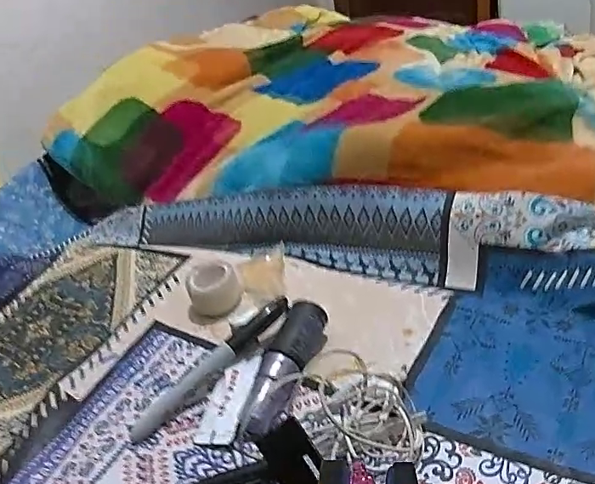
In three-dimensional space, how far apart are point 252,262 and point 133,20, in millimetres? A rough figure will do. Answer in JSON.
Answer:
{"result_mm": 1576}
In three-dimensional space, how far apart are point 215,467 and point 287,431, in millimetres? A rough figure will do. Answer in JSON.
Answer:
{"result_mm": 59}
In three-dimensional space, how far apart are point 25,103 and point 61,369, in millimetres? A rough figure will do. Answer in JSON.
Answer:
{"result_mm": 1251}
Estimate the camera's range to point 133,20. Give it in millimetres. A rough figure will do. Answer in JSON.
Answer:
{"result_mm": 1644}
